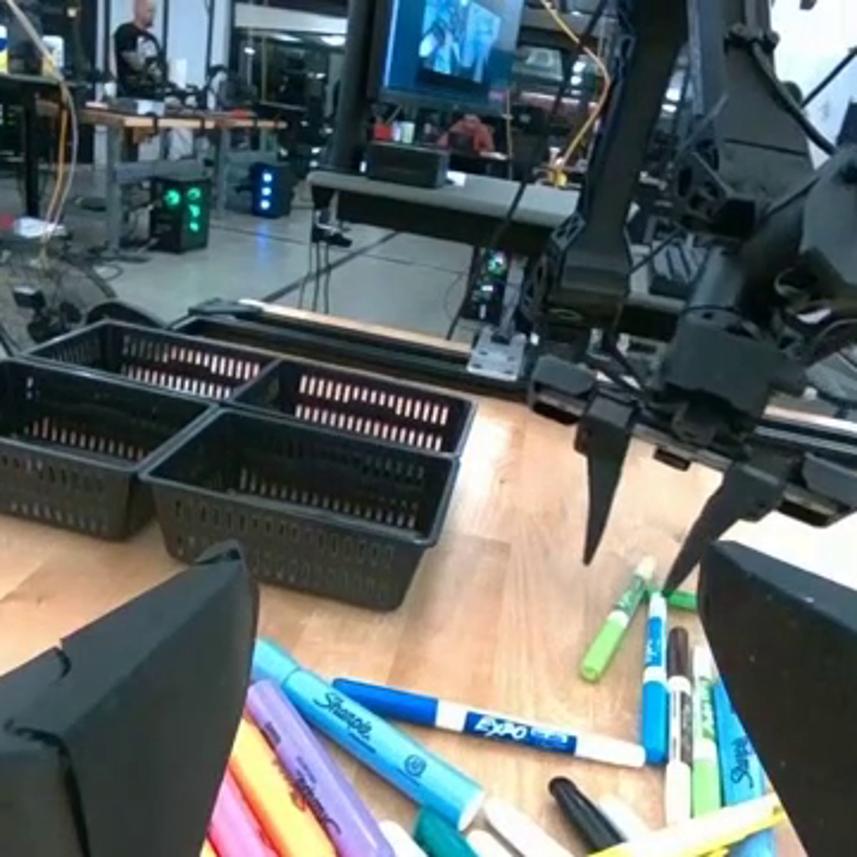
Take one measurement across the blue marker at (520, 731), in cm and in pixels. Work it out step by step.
Actual size: about 13.2 cm
Opposite edges: (341, 692), (643, 759)
Size in the image = sqrt((643 - 341)^2 + (759 - 692)^2) = 309 px
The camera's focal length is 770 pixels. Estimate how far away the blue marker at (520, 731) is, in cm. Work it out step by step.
Distance from the camera = focal length * actual size / size in the image = 770 * 13.2 / 309 = 32.9 cm
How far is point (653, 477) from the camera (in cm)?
62.2
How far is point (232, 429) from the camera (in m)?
0.48
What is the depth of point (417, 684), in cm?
35.4
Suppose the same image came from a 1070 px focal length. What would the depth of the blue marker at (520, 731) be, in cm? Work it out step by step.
Distance from the camera = focal length * actual size / size in the image = 1070 * 13.2 / 309 = 45.7 cm
